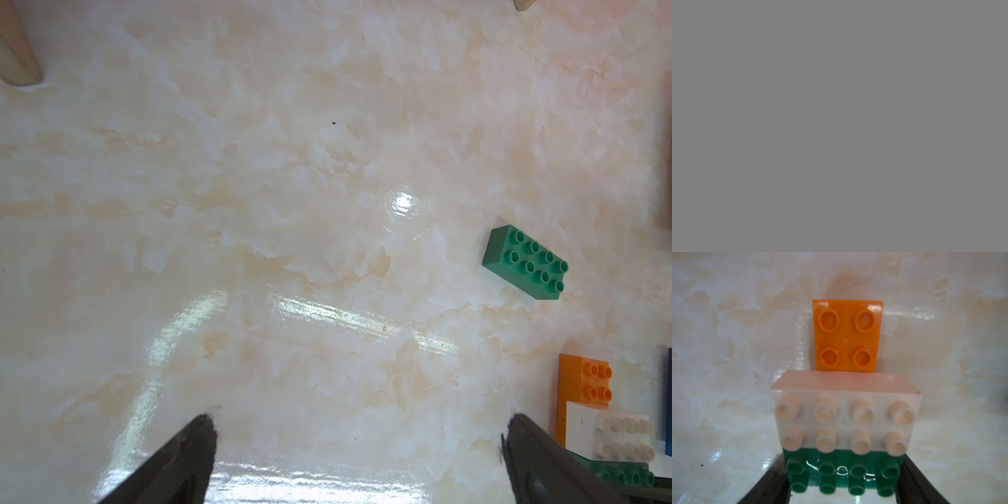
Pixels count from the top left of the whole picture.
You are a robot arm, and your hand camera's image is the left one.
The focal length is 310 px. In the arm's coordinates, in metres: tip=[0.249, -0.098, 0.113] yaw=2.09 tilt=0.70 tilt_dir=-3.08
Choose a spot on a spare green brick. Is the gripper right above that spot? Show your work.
Spare green brick: pixel (525, 263)
Spot straight below the gripper: (305, 366)
Offset right in the image ≈ 0.161 m
Offset up in the image ≈ 0.064 m
Image right, in the arm's axes = (cos(yaw), sin(yaw)) = (cos(2.09), sin(2.09)) = (-0.496, 0.868)
Image up, in the arm's axes = (-sin(yaw), cos(yaw)) = (-0.868, -0.496)
Move = offset right × image right + offset up × image up = 0.161 × (-0.496, 0.868) + 0.064 × (-0.868, -0.496) = (-0.135, 0.108) m
Target = tip + move = (0.249, -0.098) + (-0.135, 0.108) = (0.114, 0.010) m
Distance to move = √((-0.135)² + 0.108²) = 0.173 m
Lined up (within 0.02 m)? 0.173 ≥ 0.02, so no
